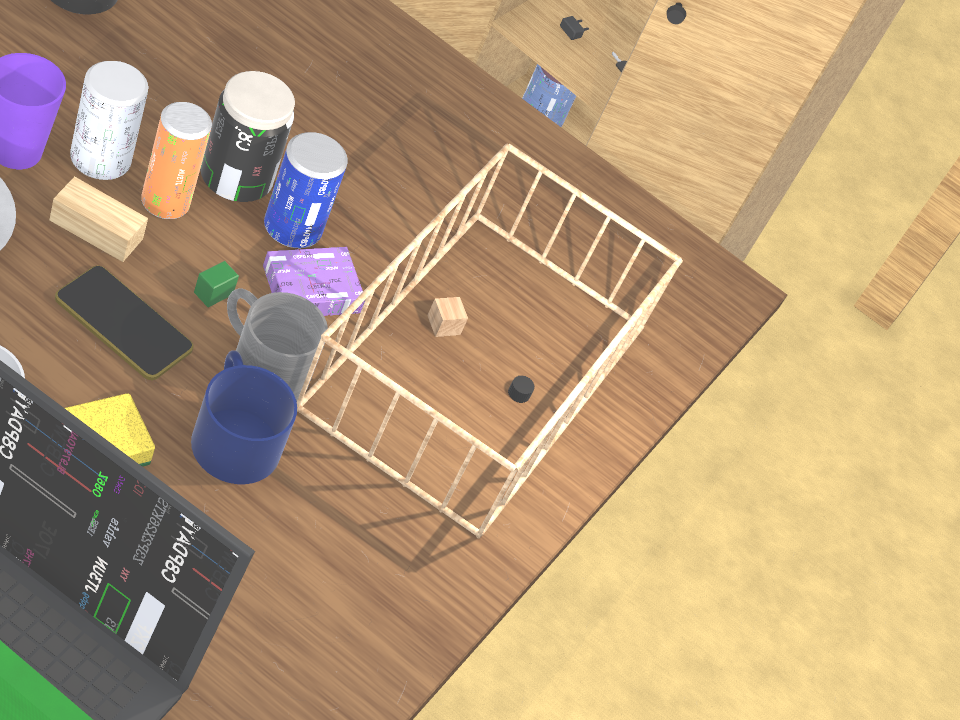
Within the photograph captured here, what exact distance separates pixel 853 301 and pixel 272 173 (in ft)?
4.774

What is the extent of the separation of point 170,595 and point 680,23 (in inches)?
52.65

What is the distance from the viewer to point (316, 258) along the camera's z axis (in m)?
2.076

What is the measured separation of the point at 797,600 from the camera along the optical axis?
2850 mm

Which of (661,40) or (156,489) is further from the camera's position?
(661,40)

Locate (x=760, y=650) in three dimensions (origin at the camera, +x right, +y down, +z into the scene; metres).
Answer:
(0.403, 0.418, 2.775)

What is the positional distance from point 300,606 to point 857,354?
160.0 centimetres

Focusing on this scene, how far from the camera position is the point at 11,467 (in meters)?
1.702

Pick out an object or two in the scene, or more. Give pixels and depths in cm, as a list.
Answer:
- block (98, 219): 200.8 cm
- mug (280, 332): 199.9 cm

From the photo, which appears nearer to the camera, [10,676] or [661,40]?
[10,676]

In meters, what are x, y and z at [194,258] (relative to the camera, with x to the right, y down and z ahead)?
(-0.305, -0.108, 2.060)

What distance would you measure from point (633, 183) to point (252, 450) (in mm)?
694

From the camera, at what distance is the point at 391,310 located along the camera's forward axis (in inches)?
82.25

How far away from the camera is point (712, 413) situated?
9.929 ft

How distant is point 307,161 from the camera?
2.024 metres

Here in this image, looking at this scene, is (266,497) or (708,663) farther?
(708,663)

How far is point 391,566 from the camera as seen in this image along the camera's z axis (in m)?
1.896

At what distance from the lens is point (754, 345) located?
3145 millimetres
